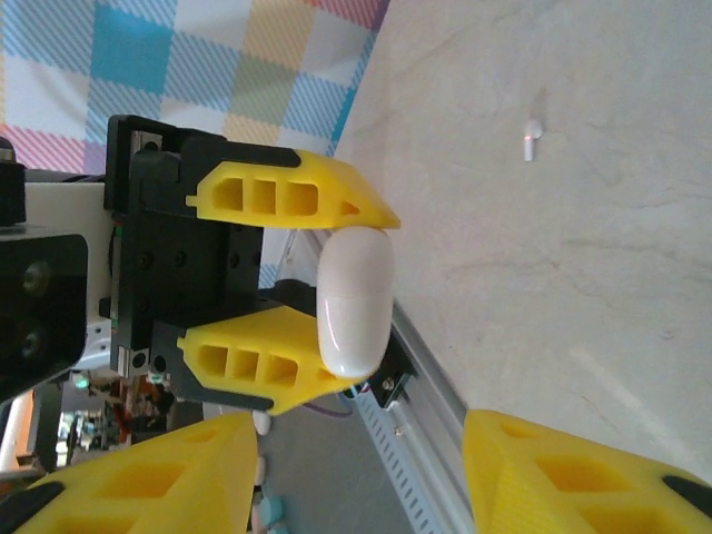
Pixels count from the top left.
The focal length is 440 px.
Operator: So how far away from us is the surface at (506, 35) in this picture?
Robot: 39.5 cm.
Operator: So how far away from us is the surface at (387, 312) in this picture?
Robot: 12.9 cm.
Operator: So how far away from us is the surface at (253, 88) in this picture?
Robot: 63.6 cm.
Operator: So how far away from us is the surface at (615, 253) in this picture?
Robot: 29.2 cm.
